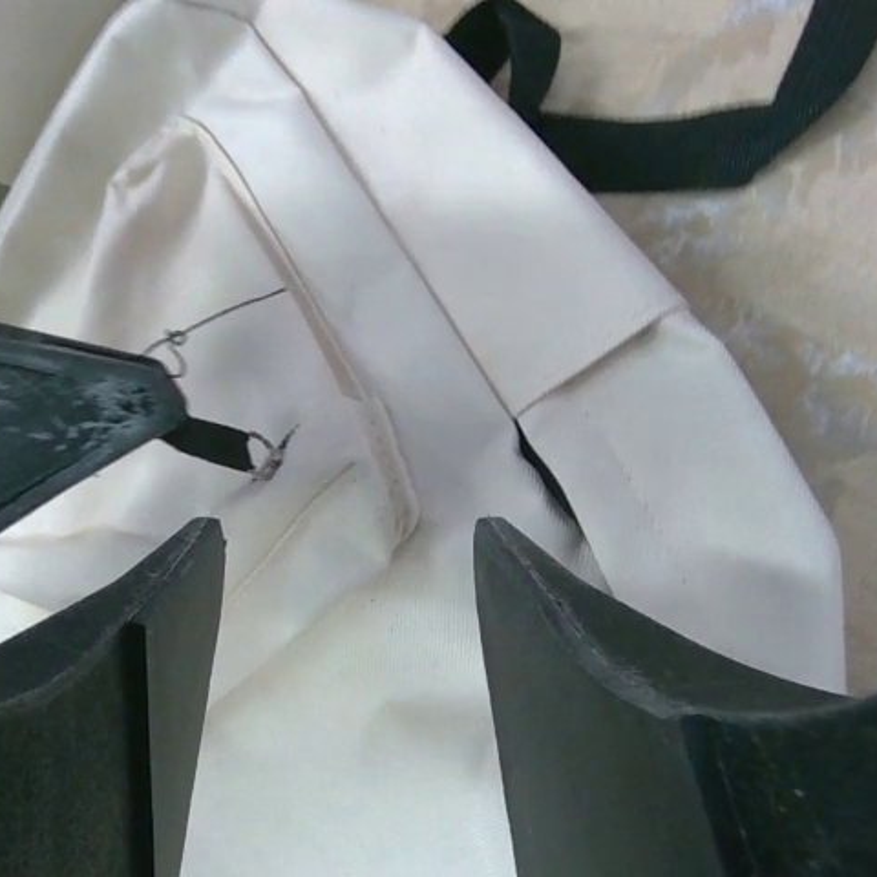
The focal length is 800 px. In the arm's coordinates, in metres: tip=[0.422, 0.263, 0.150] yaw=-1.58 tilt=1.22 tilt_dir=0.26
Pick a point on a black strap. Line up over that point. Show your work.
Black strap: at (700, 147)
Spot straight below the gripper: (597, 577)
Gap right in the picture ≈ 0.047 m
Gap up in the picture ≈ 0.131 m
Picture right, in the arm's axes = (cos(yaw), sin(yaw)) = (cos(-1.58), sin(-1.58)) = (-0.009, -1.000)
Picture up, in the arm's axes = (-sin(yaw), cos(yaw)) = (1.000, -0.009)
Move = gap right × picture right + gap up × picture up = 0.047 × (-0.009, -1.000) + 0.131 × (1.000, -0.009) = (0.131, -0.048) m
Target = tip + move = (0.422, 0.263) + (0.131, -0.048) = (0.553, 0.215) m
Length of the move = √(0.131² + (-0.048)²) = 0.140 m
Lined up before the move (within 0.02 m)? 0.140 ≥ 0.02, so no
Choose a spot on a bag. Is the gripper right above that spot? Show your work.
Bag: at (444, 274)
Spot straight below the gripper: (597, 577)
Gap right in the picture ≈ -0.014 m
Gap up in the picture ≈ 0.083 m
Picture right, in the arm's axes = (cos(yaw), sin(yaw)) = (cos(-1.58), sin(-1.58)) = (-0.009, -1.000)
Picture up, in the arm's axes = (-sin(yaw), cos(yaw)) = (1.000, -0.009)
Move = gap right × picture right + gap up × picture up = -0.014 × (-0.009, -1.000) + 0.083 × (1.000, -0.009) = (0.083, 0.013) m
Target = tip + move = (0.422, 0.263) + (0.083, 0.013) = (0.505, 0.276) m
Length of the move = √(0.083² + 0.013²) = 0.084 m
Lined up (within 0.02 m)? 0.084 ≥ 0.02, so no
